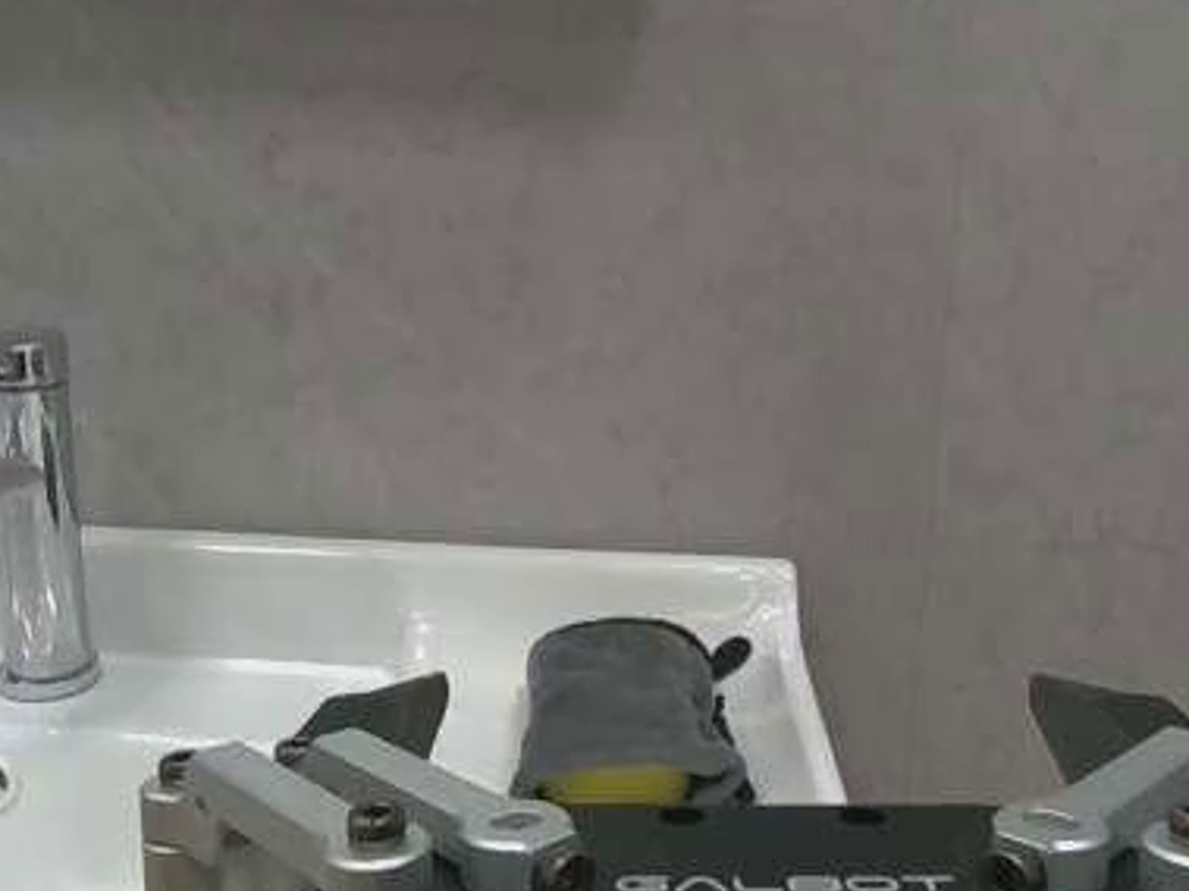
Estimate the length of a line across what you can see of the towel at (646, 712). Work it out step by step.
Actual size ≈ 9.4 cm
Opposite edges: (524, 710), (724, 714)
Size in pixels = √((724 − 524)² + (714 − 710)²) = 200 px
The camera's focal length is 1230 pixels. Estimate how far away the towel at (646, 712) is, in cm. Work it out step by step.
Depth = focal length × actual size / size in pixels = 1230 × 9.4 / 200 = 57.8 cm
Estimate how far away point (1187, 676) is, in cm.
75.8
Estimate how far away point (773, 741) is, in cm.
58.5
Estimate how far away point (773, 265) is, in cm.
70.3
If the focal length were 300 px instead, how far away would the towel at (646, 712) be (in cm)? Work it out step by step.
Depth = focal length × actual size / size in pixels = 300 × 9.4 / 200 = 14.1 cm
